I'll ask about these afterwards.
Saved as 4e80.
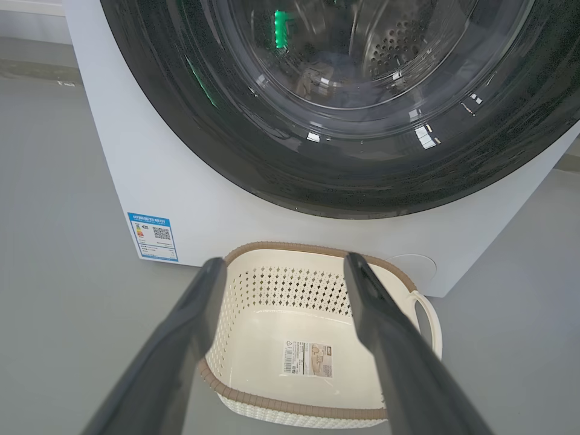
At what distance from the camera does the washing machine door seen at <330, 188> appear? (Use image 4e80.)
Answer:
34.6 centimetres from the camera.
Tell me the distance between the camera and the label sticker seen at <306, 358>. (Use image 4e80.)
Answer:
It's roughly 44.9 centimetres from the lens.
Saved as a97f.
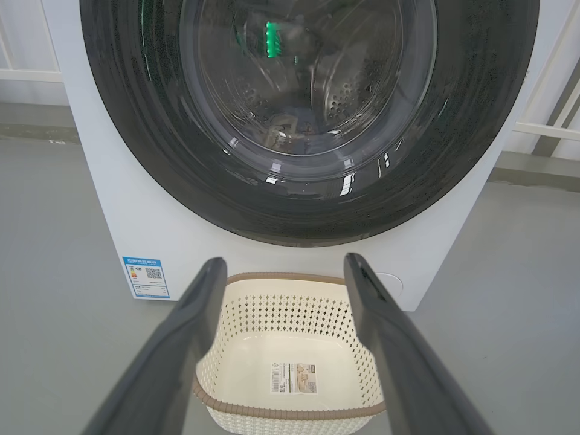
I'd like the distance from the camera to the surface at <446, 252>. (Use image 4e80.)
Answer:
It's 46.1 centimetres away.
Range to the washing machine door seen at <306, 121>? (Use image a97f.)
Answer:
Approximately 39.7 centimetres.
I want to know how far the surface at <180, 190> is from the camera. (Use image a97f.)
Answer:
That's 38.5 centimetres.
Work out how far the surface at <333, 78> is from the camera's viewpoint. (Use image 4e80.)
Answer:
It's 32.0 centimetres away.
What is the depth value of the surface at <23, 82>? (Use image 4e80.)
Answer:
It's 91.4 centimetres away.
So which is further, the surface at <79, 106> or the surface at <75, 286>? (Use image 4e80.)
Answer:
The surface at <79, 106> is further away.
